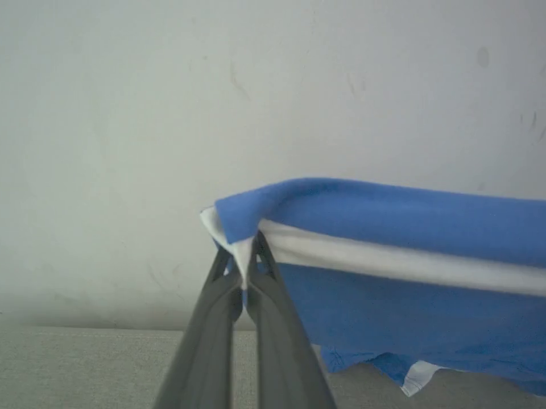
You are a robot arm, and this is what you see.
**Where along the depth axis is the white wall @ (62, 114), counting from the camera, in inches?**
10.0 in

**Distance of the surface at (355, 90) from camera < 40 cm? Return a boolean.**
True

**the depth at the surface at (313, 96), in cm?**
25.2 cm

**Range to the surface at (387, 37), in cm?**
22.8 cm

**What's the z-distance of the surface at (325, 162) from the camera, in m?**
0.289 m

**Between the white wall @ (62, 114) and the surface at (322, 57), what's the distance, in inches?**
9.6 in

